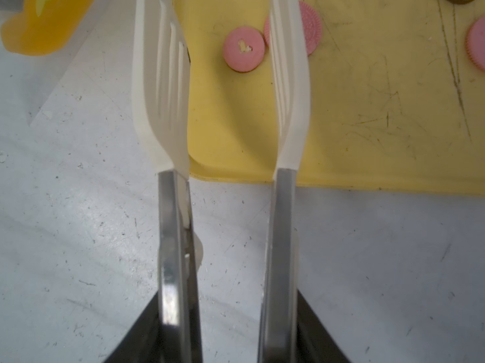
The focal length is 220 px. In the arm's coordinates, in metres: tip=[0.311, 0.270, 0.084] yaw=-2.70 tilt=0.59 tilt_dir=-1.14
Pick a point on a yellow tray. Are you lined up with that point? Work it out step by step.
Yellow tray: pixel (420, 124)
Where the gripper would land: (228, 252)
Error right in the picture ≈ 0.141 m
Error up in the picture ≈ 0.087 m
Picture right, in the arm's axes = (cos(yaw), sin(yaw)) = (cos(-2.70), sin(-2.70)) = (-0.904, -0.427)
Picture up, in the arm's axes = (-sin(yaw), cos(yaw)) = (0.427, -0.904)
Move = error right × picture right + error up × picture up = 0.141 × (-0.904, -0.427) + 0.087 × (0.427, -0.904) = (-0.090, -0.139) m
New position = tip + move = (0.311, 0.270) + (-0.090, -0.139) = (0.221, 0.131) m
Length of the move = √((-0.090)² + (-0.139)²) = 0.166 m
Lined up (within 0.02 m)? 0.166 ≥ 0.02, so no
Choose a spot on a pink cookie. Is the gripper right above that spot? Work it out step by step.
Pink cookie: pixel (244, 44)
Where the gripper would land: (228, 252)
Error right in the picture ≈ 0.011 m
Error up in the picture ≈ 0.142 m
Picture right, in the arm's axes = (cos(yaw), sin(yaw)) = (cos(-2.70), sin(-2.70)) = (-0.904, -0.427)
Picture up, in the arm's axes = (-sin(yaw), cos(yaw)) = (0.427, -0.904)
Move = error right × picture right + error up × picture up = 0.011 × (-0.904, -0.427) + 0.142 × (0.427, -0.904) = (0.051, -0.133) m
New position = tip + move = (0.311, 0.270) + (0.051, -0.133) = (0.362, 0.137) m
Length of the move = √(0.051² + (-0.133)²) = 0.142 m
Lined up (within 0.02 m)? 0.142 ≥ 0.02, so no
